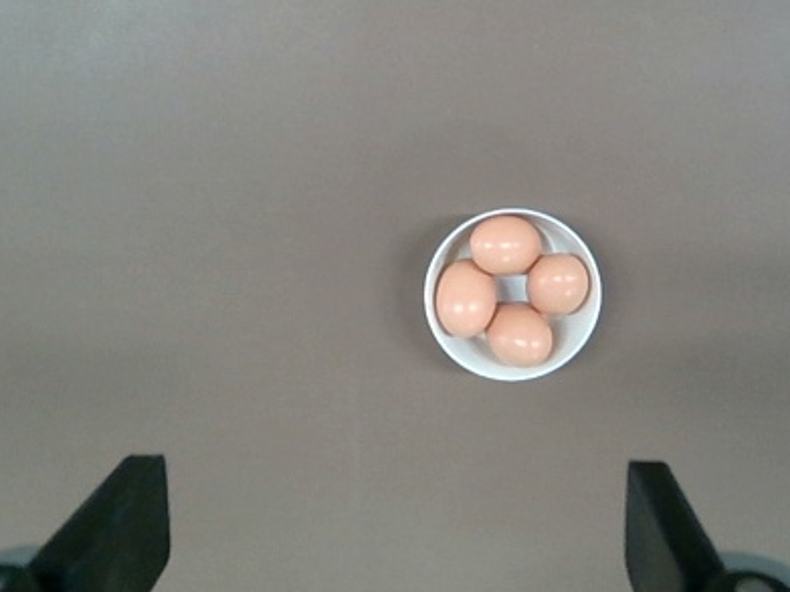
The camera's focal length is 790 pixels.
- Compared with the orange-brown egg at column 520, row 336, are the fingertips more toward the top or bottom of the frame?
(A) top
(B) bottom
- (B)
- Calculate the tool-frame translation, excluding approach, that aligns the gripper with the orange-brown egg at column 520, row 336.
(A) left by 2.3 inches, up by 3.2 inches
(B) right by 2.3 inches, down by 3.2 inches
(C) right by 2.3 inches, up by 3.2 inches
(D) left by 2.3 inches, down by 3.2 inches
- (B)
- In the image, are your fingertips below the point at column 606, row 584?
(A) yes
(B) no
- (B)
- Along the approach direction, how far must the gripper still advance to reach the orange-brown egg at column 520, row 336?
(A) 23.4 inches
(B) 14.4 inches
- (B)
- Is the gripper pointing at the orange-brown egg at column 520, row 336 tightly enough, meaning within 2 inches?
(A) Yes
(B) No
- (B)
